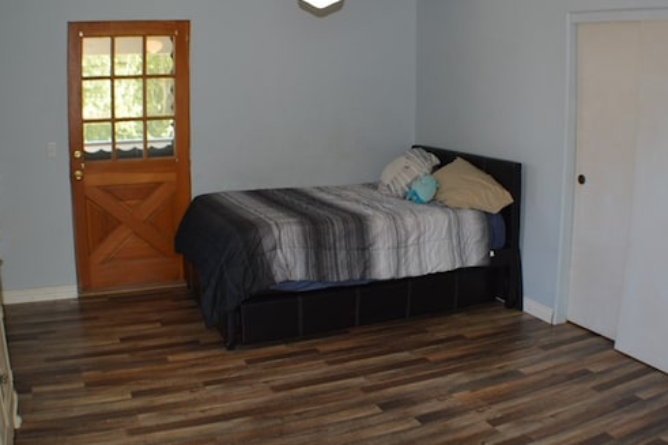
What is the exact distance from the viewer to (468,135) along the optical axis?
540 centimetres

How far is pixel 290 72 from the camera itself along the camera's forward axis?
563cm

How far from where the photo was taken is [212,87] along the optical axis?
540 centimetres

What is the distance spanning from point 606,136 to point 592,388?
61.9 inches

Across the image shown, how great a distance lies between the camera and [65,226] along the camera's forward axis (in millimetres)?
5225

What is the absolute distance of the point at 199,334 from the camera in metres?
4.53

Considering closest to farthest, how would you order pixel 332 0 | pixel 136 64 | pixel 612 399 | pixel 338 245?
pixel 332 0 → pixel 612 399 → pixel 338 245 → pixel 136 64

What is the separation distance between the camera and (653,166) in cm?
393

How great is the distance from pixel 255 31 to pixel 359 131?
1.24m

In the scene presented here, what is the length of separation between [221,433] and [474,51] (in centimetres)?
344

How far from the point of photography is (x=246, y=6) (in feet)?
17.7

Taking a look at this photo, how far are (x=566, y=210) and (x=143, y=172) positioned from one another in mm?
3170

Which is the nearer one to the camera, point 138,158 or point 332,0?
point 332,0

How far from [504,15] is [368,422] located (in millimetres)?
3081

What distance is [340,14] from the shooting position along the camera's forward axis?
5.68 metres

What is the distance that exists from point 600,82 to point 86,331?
12.2 ft

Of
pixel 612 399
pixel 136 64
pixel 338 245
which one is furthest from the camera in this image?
pixel 136 64

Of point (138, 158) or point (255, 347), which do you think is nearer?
point (255, 347)

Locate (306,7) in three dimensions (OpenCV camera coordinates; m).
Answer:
(-0.22, -1.77, 5.57)

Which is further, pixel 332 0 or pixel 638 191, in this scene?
pixel 638 191

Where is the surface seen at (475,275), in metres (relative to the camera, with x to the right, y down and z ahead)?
(1.01, 0.38, 4.89)

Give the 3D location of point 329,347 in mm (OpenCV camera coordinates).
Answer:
(-26, 785, 4316)

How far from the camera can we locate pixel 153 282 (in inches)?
218
